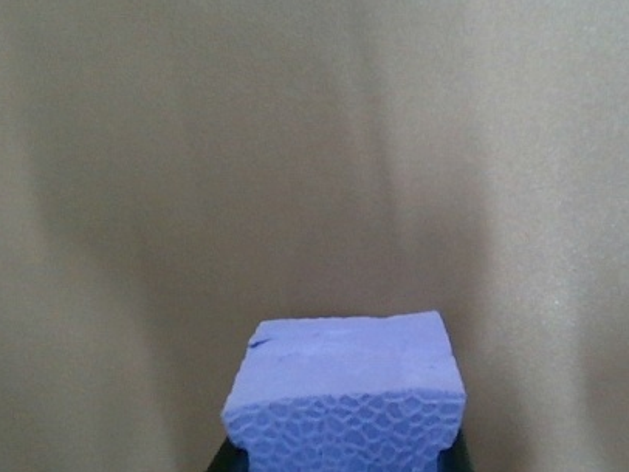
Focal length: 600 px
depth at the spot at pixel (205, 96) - 195 millimeters
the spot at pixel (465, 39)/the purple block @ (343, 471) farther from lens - the spot at pixel (465, 39)
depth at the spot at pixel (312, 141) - 190 millimeters
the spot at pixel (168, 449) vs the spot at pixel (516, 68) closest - the spot at pixel (516, 68)
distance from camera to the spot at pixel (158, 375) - 216 millimeters
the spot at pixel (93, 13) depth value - 198 millimeters
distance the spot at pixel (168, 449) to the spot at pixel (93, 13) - 149 millimeters
